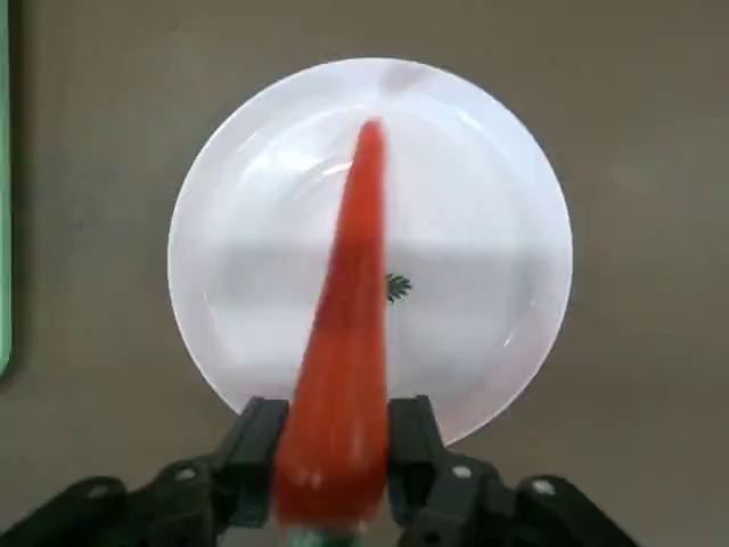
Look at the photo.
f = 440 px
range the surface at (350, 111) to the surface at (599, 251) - 14.3 cm
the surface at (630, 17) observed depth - 20.9 cm
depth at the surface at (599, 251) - 22.5 cm
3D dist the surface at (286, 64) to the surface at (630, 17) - 16.6 cm
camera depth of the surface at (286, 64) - 20.1 cm
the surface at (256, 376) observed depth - 21.2 cm
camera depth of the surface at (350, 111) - 19.7 cm
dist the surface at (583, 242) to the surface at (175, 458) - 23.6 cm
